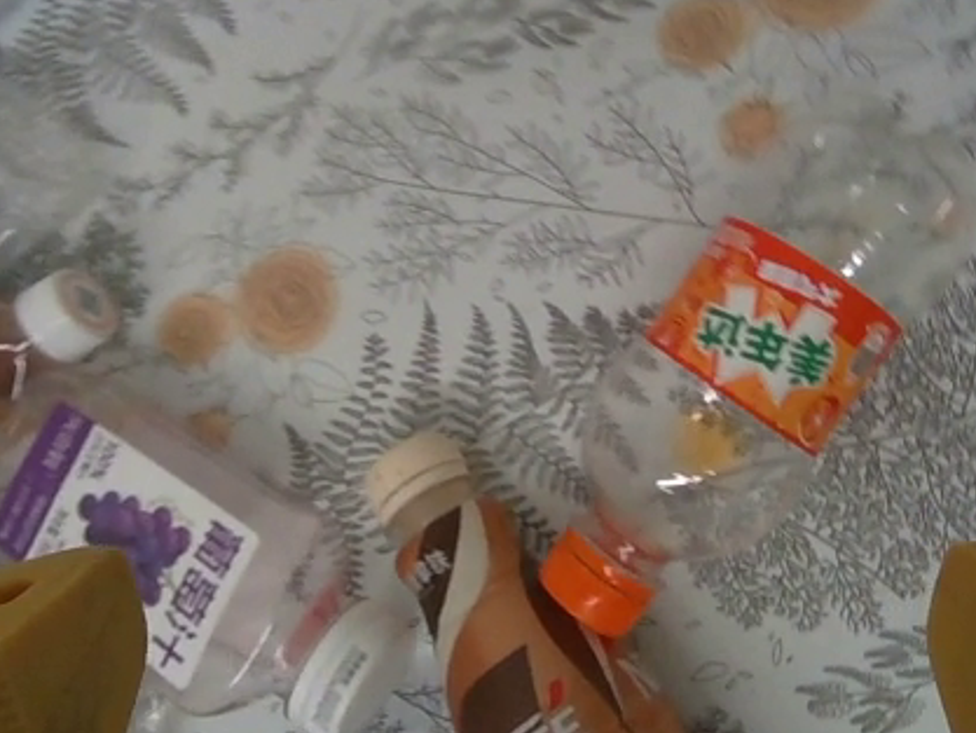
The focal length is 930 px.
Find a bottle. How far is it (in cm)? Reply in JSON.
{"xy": [719, 410], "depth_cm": 23.1}
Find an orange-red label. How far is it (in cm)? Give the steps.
Location: (766, 324)
Edge pixels: (689, 271), (860, 390)
Apparent size = √((860 − 689)² + (390 − 271)²) = 208 px
Real size ≈ 5.3 cm
Depth = focal length × real size ÷ apparent size = 930 × 5.3 ÷ 208 = 23.7 cm
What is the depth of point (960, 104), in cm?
28.5
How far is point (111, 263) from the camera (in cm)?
36.3
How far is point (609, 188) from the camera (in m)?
0.31
